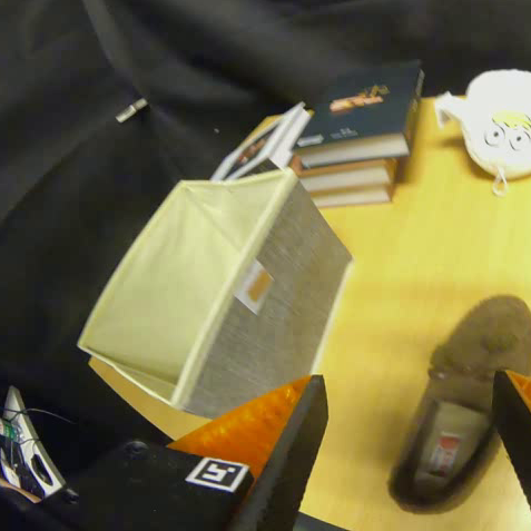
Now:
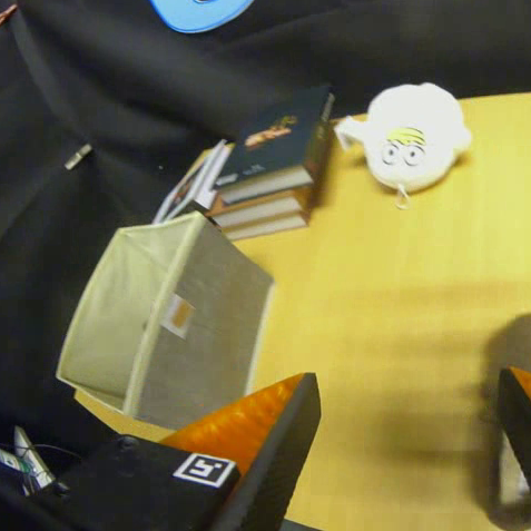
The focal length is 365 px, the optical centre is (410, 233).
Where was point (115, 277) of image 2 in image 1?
[169, 236]
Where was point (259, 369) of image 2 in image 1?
[327, 356]
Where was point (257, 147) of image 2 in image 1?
[344, 113]
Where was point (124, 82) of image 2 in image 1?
[190, 40]
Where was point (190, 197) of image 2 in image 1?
[263, 157]
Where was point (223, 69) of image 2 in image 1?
[302, 35]
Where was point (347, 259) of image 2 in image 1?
[437, 242]
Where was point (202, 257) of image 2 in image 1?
[289, 221]
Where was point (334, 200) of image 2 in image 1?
[420, 179]
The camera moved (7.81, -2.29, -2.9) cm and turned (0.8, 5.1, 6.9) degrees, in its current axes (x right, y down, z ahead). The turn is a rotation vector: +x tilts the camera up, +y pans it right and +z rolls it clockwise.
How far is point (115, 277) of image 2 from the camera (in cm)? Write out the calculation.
In image 1: (169, 236)
Lens distortion: too large to triangulate
Depth by eye ~ 38.4 cm
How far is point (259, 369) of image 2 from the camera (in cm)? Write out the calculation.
In image 1: (327, 356)
Lens distortion: too large to triangulate
Depth by eye ~ 39.5 cm
